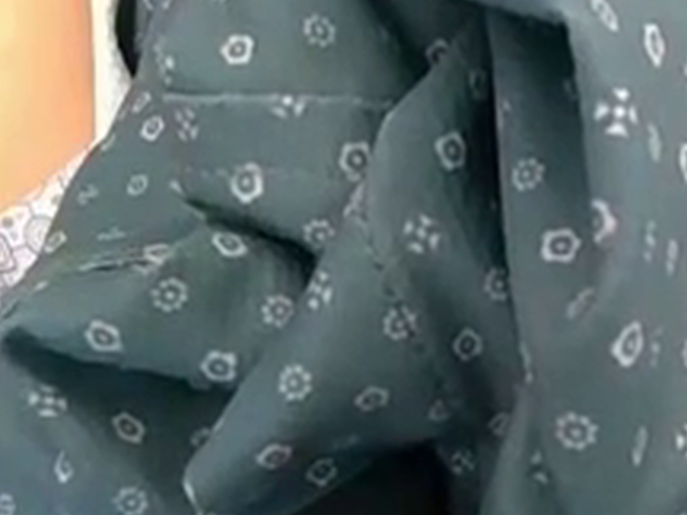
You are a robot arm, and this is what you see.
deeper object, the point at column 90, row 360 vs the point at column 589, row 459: point at column 90, row 360
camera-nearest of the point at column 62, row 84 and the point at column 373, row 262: point at column 373, row 262
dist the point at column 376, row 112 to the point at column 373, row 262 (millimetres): 18
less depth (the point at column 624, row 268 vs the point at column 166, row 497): point at column 624, row 268
